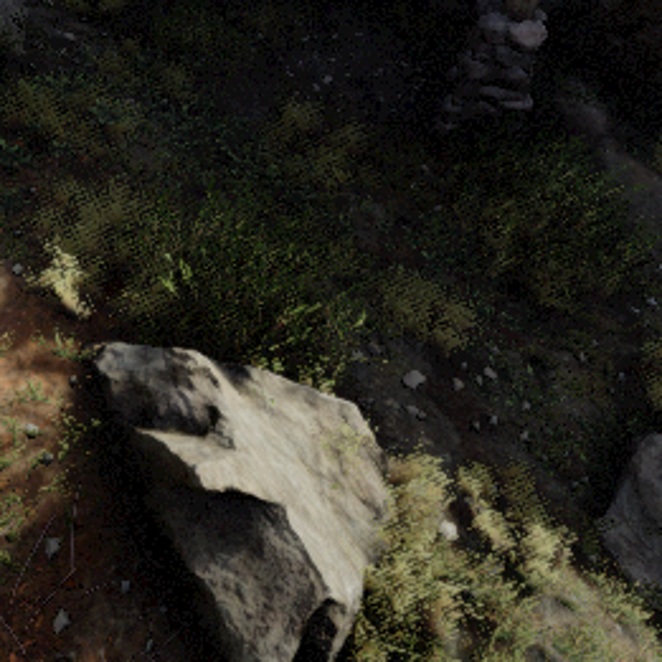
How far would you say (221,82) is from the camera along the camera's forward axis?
762 cm

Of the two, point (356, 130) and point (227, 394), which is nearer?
point (227, 394)

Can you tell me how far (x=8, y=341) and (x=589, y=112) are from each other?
6.31m

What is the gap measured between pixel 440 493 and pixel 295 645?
4.40 feet

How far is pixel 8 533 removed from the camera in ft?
13.0

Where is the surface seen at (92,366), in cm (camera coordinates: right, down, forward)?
(-135, 18, 452)

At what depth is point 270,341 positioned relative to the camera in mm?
4919

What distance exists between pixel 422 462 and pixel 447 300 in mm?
2179

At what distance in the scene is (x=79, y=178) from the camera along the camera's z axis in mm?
5538

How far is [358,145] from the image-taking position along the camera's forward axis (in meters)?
7.31

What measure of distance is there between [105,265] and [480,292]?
126 inches

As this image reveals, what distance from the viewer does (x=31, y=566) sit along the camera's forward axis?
12.9 ft

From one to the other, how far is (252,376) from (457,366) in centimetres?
220

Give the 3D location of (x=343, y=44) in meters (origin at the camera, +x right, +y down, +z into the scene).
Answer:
(0.13, -3.15, 8.53)

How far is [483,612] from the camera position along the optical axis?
464cm

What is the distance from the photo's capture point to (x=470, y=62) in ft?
23.9

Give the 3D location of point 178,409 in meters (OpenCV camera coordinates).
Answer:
(-0.77, 0.36, 4.10)

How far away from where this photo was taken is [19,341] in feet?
14.9

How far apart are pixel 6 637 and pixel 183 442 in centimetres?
113
